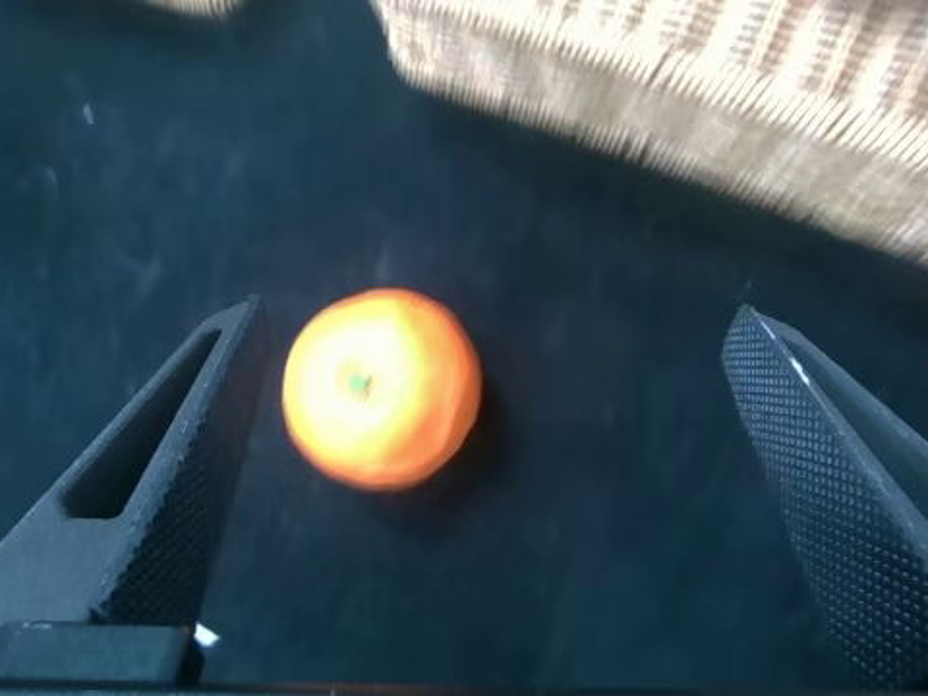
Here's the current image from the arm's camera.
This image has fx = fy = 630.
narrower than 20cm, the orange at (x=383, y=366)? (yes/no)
yes
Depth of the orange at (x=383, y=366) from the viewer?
Its depth is about 8.7in.
